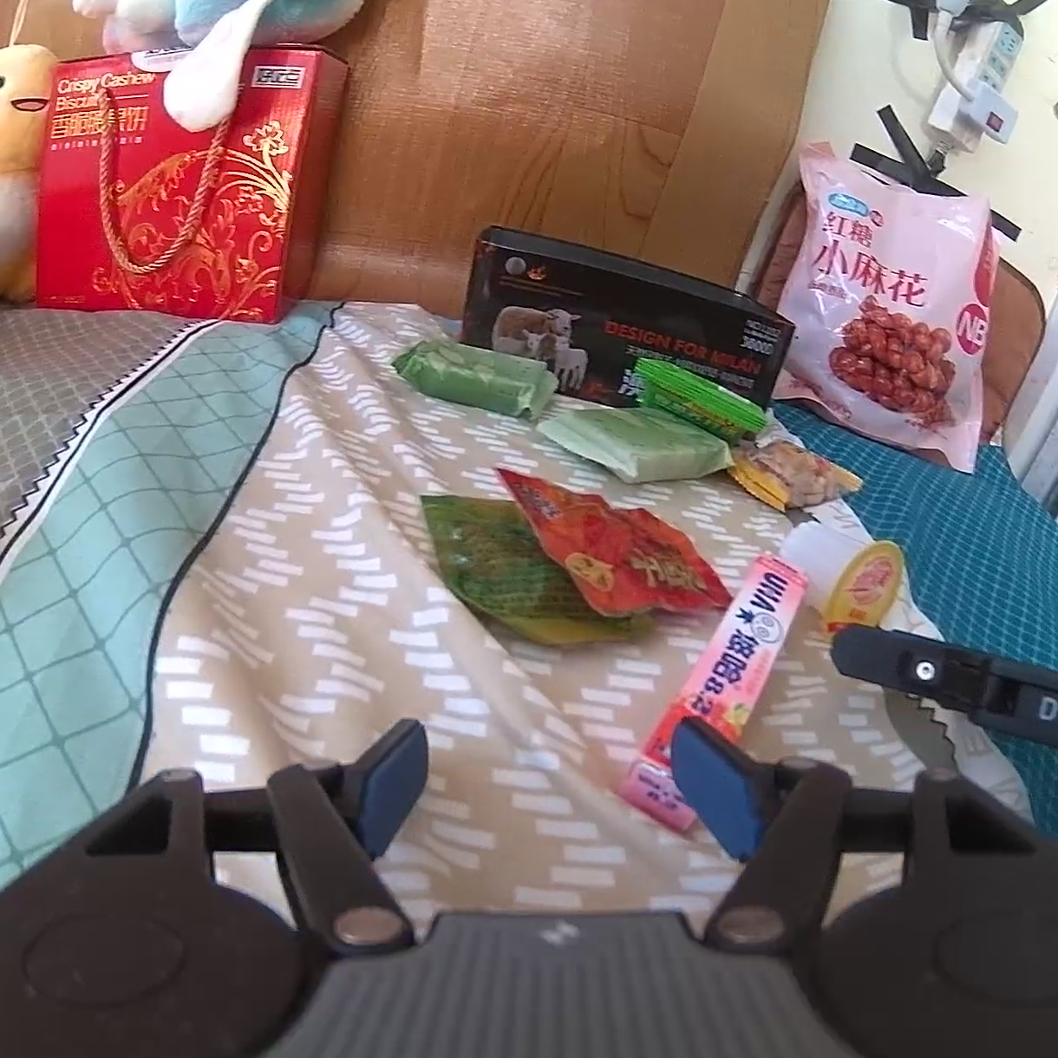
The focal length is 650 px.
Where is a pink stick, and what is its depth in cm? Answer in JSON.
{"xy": [725, 671], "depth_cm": 18.8}
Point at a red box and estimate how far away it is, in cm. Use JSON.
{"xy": [183, 186], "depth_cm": 31.0}
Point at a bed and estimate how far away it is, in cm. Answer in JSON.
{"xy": [66, 472], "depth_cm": 19.9}
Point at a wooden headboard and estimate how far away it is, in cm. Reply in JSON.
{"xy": [543, 116], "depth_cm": 40.1}
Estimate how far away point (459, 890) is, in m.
0.14
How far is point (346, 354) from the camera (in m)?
0.34
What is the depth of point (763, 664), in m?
0.19
